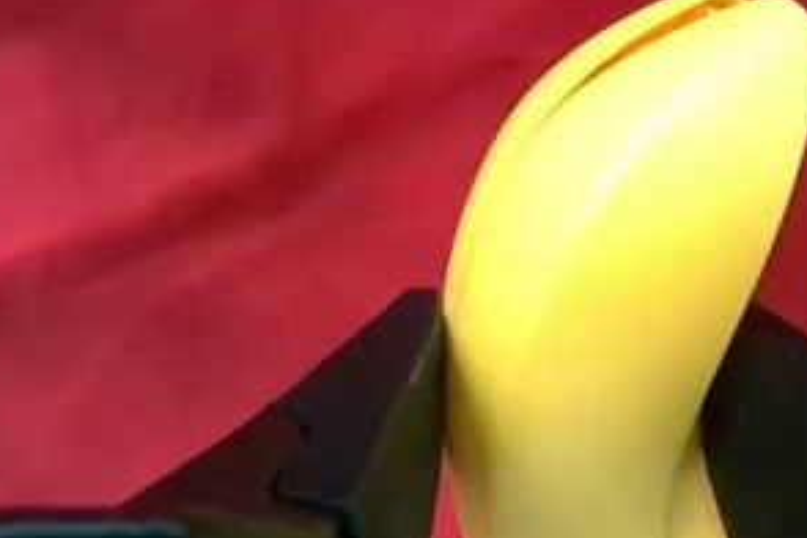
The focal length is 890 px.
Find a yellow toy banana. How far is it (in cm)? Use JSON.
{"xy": [627, 199], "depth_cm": 8.4}
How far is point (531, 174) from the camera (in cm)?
8.9
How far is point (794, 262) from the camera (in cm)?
14.1
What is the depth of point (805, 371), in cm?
8.1
